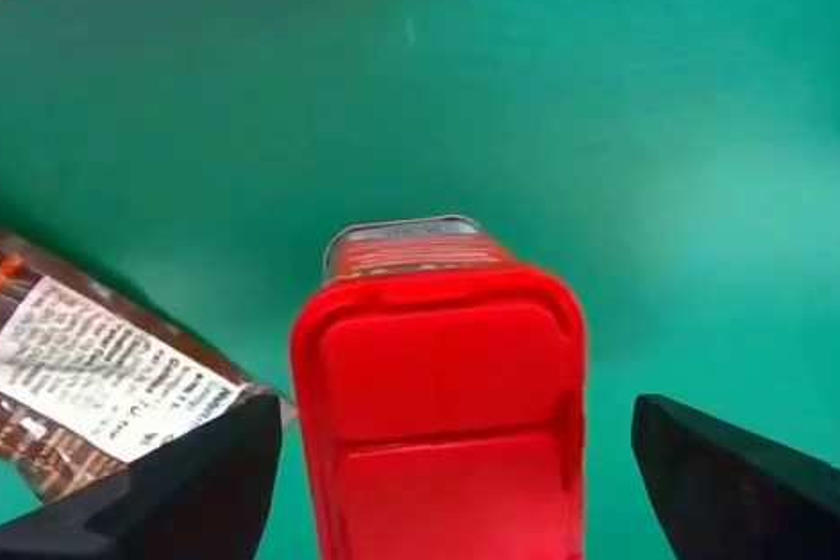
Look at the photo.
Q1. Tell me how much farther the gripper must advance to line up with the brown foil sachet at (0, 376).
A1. 4.6 centimeters in the pointing direction.

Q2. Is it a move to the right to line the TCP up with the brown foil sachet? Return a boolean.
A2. false

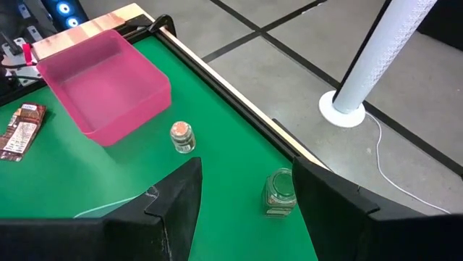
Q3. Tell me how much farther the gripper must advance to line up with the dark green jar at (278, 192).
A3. 16.4 centimeters in the pointing direction.

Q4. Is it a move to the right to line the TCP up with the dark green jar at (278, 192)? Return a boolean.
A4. true

